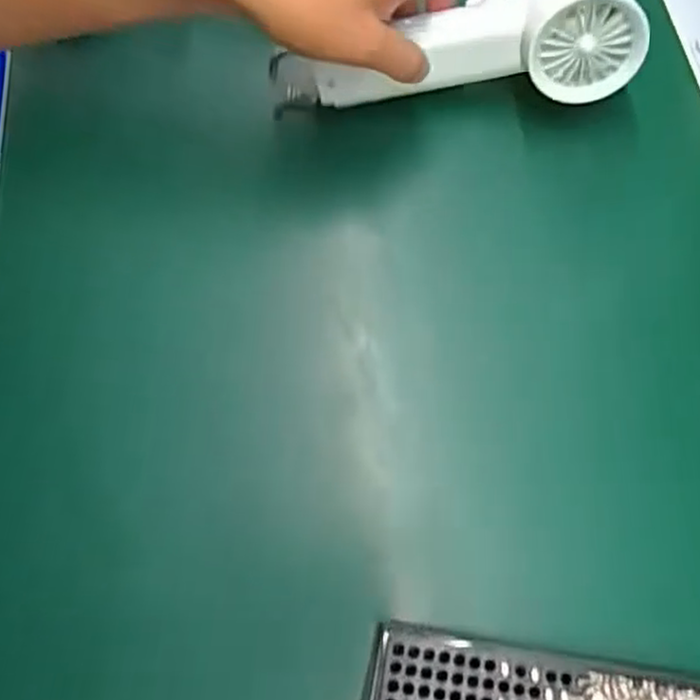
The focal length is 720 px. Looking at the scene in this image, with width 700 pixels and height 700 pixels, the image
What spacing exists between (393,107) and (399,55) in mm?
57

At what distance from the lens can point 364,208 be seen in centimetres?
44.7

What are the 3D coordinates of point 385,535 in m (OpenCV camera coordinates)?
(0.028, 0.124, 0.539)

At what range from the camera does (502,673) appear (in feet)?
1.004

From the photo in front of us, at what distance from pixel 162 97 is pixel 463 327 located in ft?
0.821

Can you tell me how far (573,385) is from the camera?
0.499 m

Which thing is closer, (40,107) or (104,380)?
(40,107)

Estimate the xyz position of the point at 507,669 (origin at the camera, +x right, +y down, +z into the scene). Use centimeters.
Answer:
(6.4, 12.1, 30.6)

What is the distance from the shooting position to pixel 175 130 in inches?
18.14

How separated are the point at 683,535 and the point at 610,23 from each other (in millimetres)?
348

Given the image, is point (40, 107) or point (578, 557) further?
point (578, 557)

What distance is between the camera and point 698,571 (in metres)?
0.498

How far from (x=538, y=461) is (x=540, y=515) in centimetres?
3.7

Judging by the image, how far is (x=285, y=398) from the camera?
20.45 inches

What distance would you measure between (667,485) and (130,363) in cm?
37.4

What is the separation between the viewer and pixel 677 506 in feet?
1.638

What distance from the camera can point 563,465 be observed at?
0.516 m

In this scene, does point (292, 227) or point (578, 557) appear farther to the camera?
point (578, 557)

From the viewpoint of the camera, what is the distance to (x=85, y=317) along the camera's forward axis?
49.6cm

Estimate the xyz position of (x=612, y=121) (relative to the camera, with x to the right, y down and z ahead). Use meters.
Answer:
(0.146, -0.127, 0.371)

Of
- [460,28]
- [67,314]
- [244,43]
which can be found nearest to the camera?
[460,28]

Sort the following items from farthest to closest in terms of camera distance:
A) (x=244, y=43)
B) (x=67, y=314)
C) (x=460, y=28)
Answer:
1. (x=67, y=314)
2. (x=244, y=43)
3. (x=460, y=28)

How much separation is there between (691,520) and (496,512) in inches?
5.20
